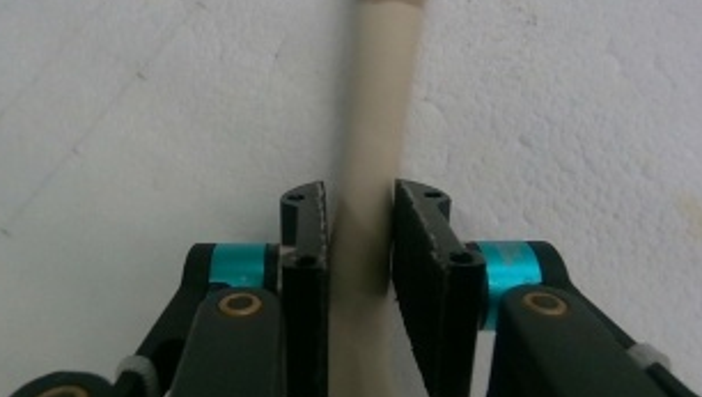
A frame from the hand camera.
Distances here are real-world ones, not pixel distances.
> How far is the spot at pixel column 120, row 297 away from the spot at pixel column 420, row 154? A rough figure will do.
About 7 cm.
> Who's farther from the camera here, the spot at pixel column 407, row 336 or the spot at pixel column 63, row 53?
The spot at pixel column 63, row 53.
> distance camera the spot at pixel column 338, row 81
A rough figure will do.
About 12 cm.
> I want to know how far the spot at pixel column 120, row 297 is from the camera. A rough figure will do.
About 11 cm.
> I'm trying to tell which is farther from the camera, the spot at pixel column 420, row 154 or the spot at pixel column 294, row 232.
The spot at pixel column 420, row 154.
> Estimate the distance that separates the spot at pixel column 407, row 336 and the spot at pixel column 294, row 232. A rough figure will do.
About 3 cm.
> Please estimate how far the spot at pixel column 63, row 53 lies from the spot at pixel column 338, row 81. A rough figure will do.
About 7 cm.
